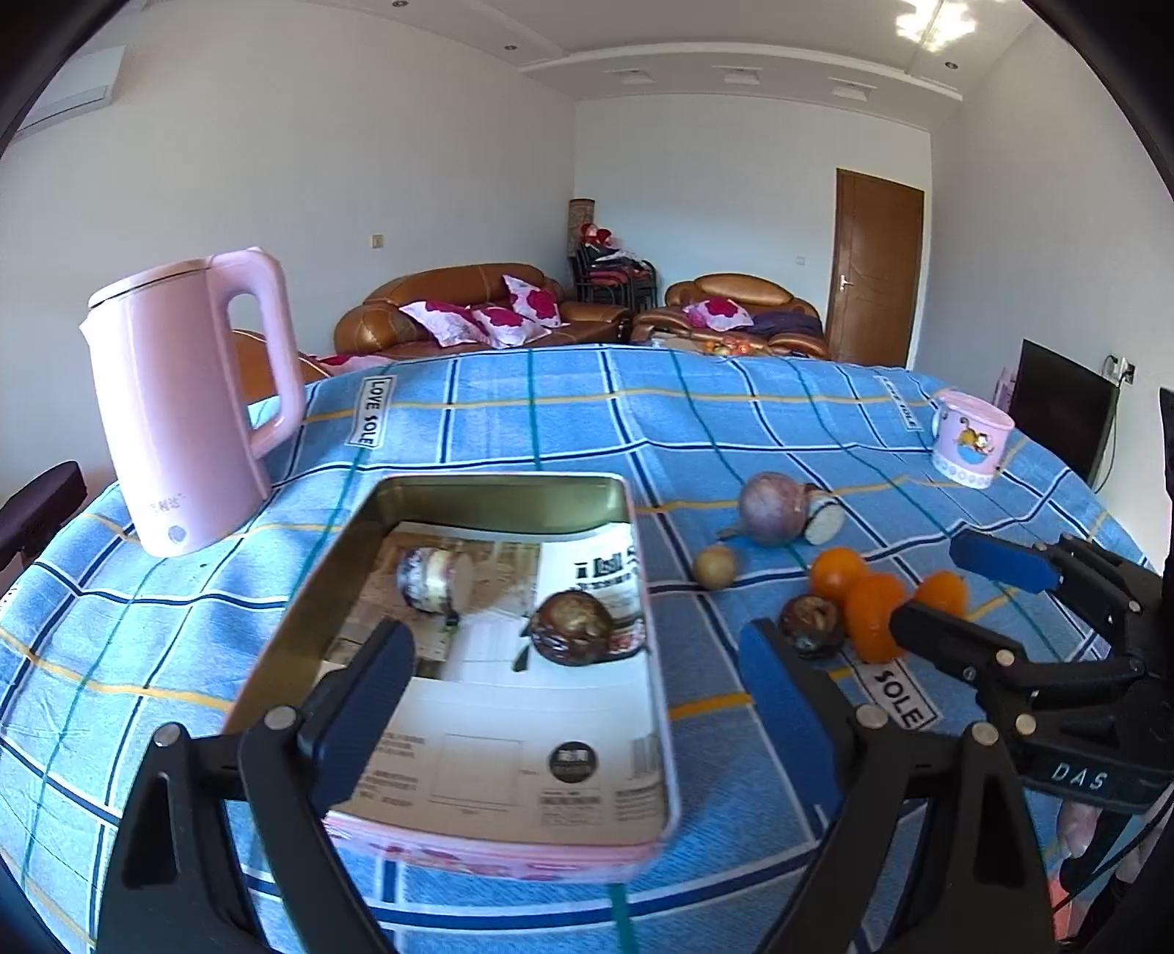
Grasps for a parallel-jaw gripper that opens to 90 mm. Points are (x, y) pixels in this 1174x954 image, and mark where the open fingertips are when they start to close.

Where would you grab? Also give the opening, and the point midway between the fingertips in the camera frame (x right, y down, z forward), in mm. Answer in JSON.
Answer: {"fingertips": [[507, 638], [663, 638]], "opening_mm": 69, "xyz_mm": [5, 60, 189]}

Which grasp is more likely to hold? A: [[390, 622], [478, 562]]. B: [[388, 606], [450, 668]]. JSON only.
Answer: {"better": "A", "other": "slips"}

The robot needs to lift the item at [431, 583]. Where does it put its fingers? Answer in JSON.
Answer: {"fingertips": [[386, 608], [496, 582]]}

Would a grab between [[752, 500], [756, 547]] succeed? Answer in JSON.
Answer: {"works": true}

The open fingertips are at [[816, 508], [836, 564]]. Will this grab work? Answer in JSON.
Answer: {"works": false, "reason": "misses"}

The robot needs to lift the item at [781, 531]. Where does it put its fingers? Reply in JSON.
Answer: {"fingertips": [[718, 495], [812, 561]]}

